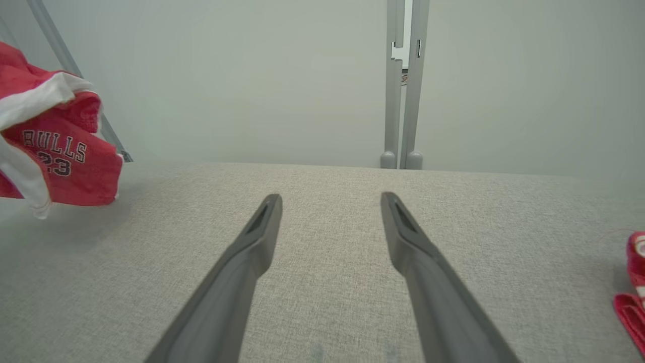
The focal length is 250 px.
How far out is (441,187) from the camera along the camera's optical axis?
315mm

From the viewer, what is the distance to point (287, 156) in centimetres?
75.7

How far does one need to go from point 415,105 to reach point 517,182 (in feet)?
1.094

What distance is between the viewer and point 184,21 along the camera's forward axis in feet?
1.990

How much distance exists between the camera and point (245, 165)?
0.435 metres

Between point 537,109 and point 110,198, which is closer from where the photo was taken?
point 110,198

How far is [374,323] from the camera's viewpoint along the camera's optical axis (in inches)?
6.94

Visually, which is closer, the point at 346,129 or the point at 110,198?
the point at 110,198

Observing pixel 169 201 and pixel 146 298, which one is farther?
pixel 169 201

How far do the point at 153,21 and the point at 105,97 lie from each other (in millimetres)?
362

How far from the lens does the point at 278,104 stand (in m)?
0.670

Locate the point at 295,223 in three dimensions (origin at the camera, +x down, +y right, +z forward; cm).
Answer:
(4.7, -3.0, 27.4)

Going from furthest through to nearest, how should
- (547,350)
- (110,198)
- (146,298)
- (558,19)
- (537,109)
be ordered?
(537,109) > (558,19) > (110,198) > (146,298) > (547,350)

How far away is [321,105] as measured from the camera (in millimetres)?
643

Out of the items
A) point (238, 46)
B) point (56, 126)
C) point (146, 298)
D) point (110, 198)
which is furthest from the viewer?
point (238, 46)

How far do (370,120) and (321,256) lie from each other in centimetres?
47.8

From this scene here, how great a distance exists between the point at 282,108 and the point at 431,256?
65.3 centimetres

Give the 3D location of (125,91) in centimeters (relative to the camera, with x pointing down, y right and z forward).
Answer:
(-28.4, -62.3, 76.6)

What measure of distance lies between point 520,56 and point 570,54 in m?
0.087

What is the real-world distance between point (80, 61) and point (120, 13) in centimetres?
26.1

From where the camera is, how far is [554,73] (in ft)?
1.573

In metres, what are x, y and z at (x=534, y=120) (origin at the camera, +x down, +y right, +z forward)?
(-0.133, 0.469, 0.535)

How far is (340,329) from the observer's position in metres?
0.175
